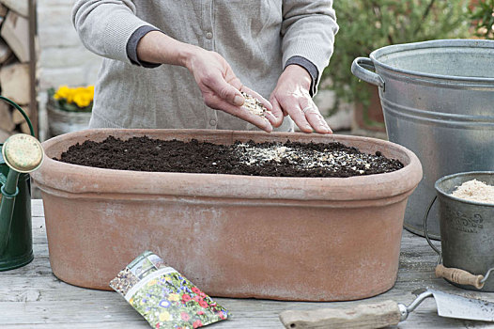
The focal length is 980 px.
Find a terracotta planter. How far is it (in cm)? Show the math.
Position in the image: (230, 223)
Edges: (47, 211), (399, 231)
Apparent span = sqrt((399 - 47)^2 + (231 - 211)^2) = 353 px
Real span ≈ 50.0 cm
Depth = focal length * real span / apparent span = 980 * 50.0 / 353 = 138.8 cm
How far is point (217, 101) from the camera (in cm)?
155.2
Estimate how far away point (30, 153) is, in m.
1.38
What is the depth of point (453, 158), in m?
1.57
